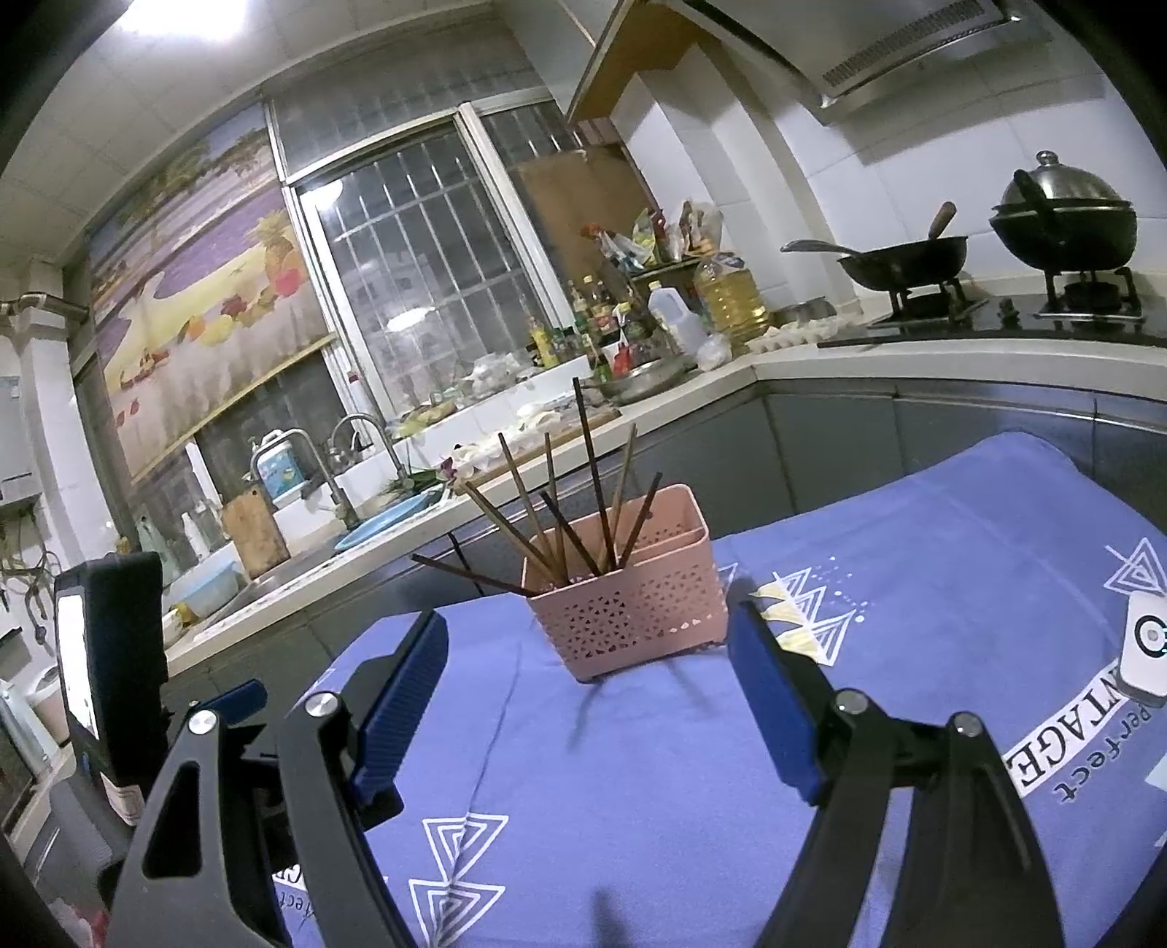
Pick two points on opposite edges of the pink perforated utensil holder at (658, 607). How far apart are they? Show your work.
True size ~ 15.3 cm
Edge pixels: (533, 611), (712, 559)
Size in pixels = sqrt((712 - 533)**2 + (611 - 559)**2) = 186 px
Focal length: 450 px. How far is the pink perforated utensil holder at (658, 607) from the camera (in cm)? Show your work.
Depth = focal length * true size / size in pixels = 450 * 15.3 / 186 = 37.0 cm
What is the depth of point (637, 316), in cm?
122.6
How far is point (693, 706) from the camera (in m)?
0.32
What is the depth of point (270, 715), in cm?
78.7
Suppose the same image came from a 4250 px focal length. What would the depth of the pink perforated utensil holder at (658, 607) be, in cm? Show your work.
Depth = focal length * true size / size in pixels = 4250 * 15.3 / 186 = 349.6 cm
